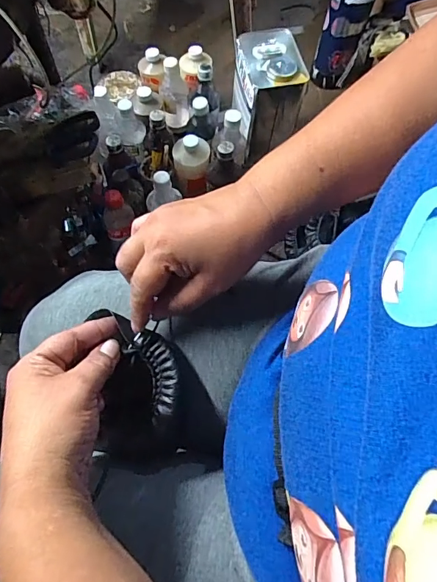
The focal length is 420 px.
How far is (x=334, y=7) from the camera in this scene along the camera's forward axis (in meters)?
0.874

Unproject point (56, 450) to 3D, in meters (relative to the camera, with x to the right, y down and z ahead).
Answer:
(-0.090, 0.086, 0.233)

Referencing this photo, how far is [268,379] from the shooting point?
295 mm

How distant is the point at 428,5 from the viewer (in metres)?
0.885

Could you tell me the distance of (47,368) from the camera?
0.272 metres

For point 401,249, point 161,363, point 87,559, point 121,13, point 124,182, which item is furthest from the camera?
point 121,13

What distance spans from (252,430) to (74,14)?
48.4 centimetres

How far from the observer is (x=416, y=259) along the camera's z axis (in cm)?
15.9

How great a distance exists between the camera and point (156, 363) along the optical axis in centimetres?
32.8

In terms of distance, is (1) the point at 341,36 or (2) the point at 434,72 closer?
(2) the point at 434,72

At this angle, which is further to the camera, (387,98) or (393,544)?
(387,98)

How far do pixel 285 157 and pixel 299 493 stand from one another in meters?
0.207

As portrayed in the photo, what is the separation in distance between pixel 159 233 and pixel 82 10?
36.1 centimetres

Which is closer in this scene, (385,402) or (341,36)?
(385,402)

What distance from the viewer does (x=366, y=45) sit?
3.033 ft

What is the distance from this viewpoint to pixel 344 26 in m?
0.897

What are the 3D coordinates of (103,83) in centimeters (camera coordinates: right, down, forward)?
(-27.4, -49.6, 93.3)

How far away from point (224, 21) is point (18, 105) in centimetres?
88.7

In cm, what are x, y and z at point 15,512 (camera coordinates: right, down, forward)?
(-10.2, 10.9, 21.3)

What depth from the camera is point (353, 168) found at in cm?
28.5

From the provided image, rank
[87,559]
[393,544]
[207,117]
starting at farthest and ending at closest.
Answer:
[207,117] → [87,559] → [393,544]

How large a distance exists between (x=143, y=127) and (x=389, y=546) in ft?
2.785

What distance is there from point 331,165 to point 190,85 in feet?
2.408
